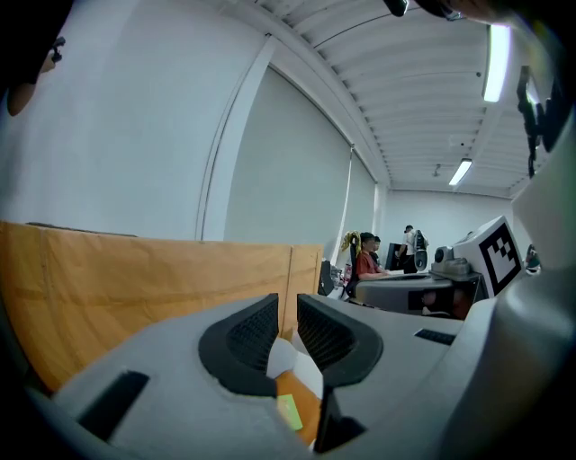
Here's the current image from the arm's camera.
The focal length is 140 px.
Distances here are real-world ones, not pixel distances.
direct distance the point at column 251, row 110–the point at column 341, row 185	5 feet
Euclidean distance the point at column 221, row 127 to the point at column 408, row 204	15 feet
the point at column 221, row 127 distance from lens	2 feet
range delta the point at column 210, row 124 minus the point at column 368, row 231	-8 feet
